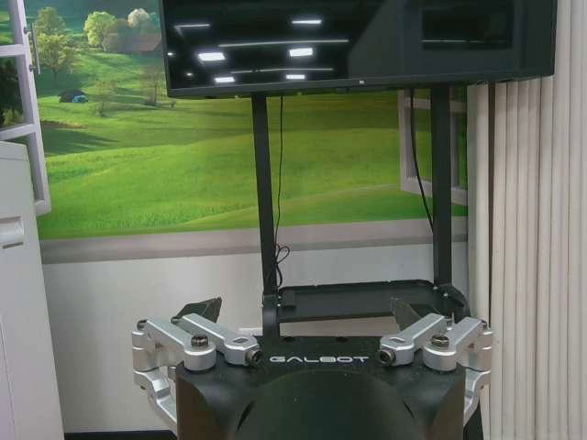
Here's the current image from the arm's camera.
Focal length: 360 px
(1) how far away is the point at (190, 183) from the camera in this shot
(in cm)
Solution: 118.9 centimetres.
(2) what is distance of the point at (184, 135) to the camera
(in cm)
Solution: 117.1 centimetres.
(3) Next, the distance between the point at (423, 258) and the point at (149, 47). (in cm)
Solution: 112.7 centimetres.
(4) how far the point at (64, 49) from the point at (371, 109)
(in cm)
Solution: 101.0 centimetres.
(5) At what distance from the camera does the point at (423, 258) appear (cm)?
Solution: 119.2 centimetres.
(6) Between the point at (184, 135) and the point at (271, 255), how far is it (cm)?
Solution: 49.1 centimetres.
